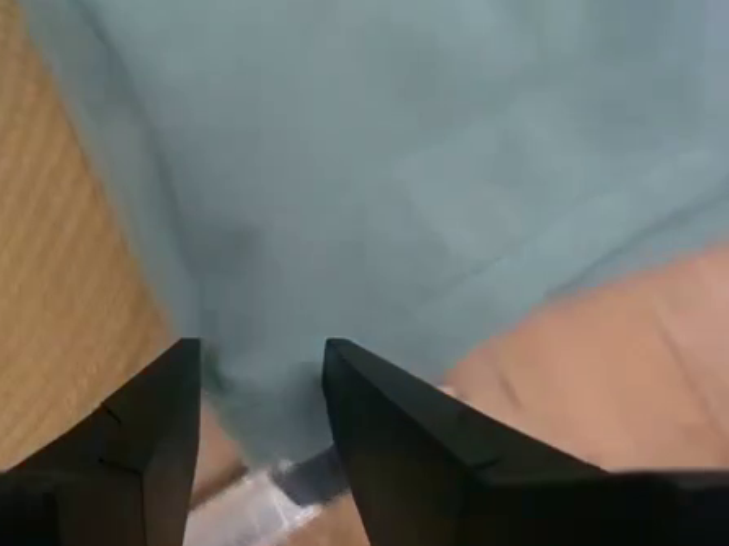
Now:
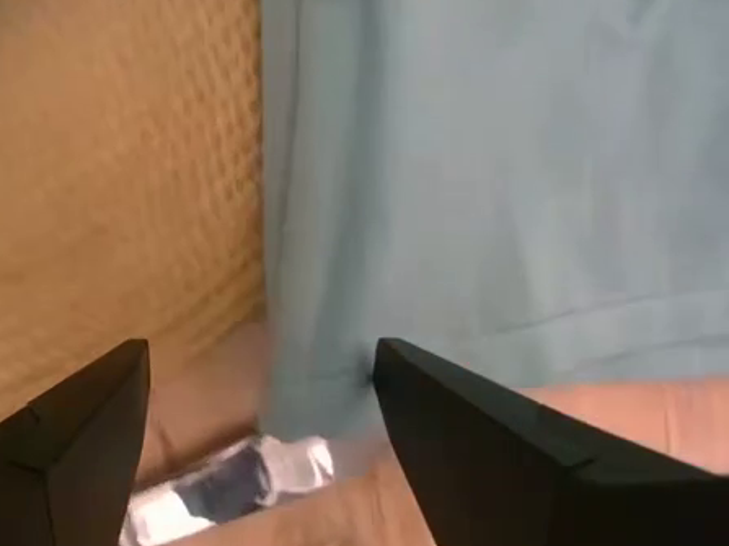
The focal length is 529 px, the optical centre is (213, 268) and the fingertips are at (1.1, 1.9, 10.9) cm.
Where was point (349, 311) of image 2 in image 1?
[265, 330]
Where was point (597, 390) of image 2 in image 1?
[555, 312]
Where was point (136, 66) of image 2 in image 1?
out of view
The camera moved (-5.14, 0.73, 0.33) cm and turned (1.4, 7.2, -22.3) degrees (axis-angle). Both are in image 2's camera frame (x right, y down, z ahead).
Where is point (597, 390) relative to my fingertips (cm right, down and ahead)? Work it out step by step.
In image 1: (555, 312)
Lens distortion: small
Without the rotation = (555, 312) rotated by (-1.4, -7.2, 22.3) degrees = (429, 428)
Parallax in x = 429 - 597 = -168 px
Pixels from centre = 429 - 213 = 216 px
Depth = (focal length * move right - pixels from centre * move ahead) / parallax = (529 * (-5.14) - 216 * 0.33) / (-168) = (-2719.06 - 71.28) / (-168) = -2790.34 / (-168) = 16.6 cm
Right of the camera ≈ 12.2 cm
Down from the camera ≈ 3.9 cm
Offset = (right, down, depth) - fingertips = (12.2, 3.9, 16.6) - (1.1, 1.9, 10.9) = (11.1, 2.0, 5.7) cm
Would the fingertips close on that exact spot? no
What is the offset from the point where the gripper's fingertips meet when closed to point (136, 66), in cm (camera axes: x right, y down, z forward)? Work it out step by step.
In image 1: out of view, so can't triangulate
Estimated depth ≈ 11.7 cm
Right of the camera = (x - centre x) * depth / focal length = (136 - 213) * 11.7 / 529 = -1.7 cm
Down from the camera = (y - centre y) * depth / focal length = (66 - 268) * 11.7 / 529 = -4.5 cm
Offset = (right, down, depth) - fingertips = (-1.7, -4.5, 11.7) - (1.1, 1.9, 10.9) = (-2.8, -6.4, 0.8) cm
Would the fingertips close on that exact spot? no
